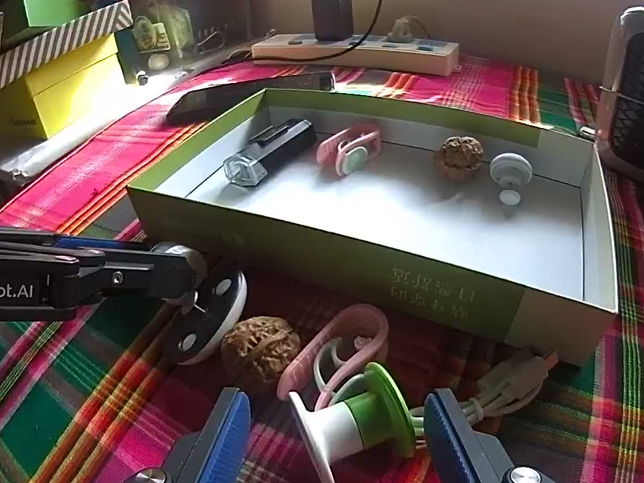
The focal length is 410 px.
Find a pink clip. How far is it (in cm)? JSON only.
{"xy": [334, 151], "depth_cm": 25.4}
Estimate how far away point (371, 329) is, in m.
0.150
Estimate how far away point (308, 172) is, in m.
0.256
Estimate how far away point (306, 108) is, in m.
0.282
